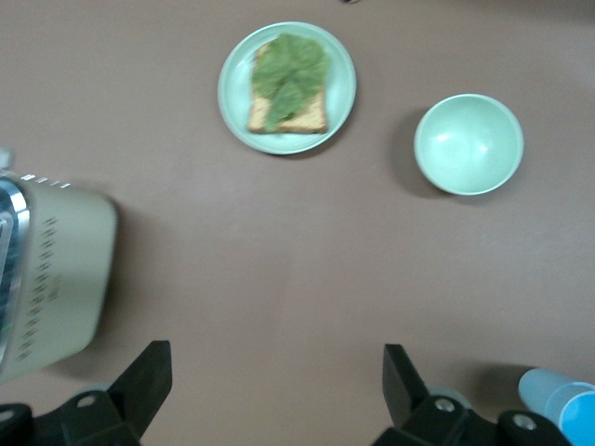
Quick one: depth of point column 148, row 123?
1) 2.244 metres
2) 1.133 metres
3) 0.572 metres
3
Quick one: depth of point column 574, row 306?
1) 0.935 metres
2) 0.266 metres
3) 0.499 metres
3
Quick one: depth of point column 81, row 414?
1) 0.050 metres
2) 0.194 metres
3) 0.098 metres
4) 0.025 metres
3
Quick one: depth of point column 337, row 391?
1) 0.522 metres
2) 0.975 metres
1
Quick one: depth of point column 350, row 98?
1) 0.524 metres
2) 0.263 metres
1
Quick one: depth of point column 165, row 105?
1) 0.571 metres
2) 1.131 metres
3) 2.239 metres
1
